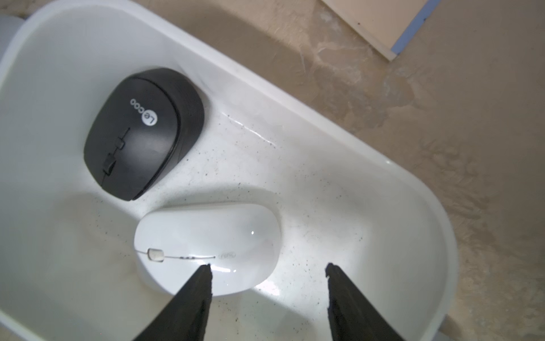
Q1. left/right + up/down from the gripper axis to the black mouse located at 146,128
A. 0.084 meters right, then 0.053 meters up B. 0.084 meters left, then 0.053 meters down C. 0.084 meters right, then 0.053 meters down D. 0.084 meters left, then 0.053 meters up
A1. D

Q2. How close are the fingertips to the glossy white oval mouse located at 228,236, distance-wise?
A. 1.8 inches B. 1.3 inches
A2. A

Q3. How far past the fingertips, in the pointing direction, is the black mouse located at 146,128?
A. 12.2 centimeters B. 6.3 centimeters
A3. B

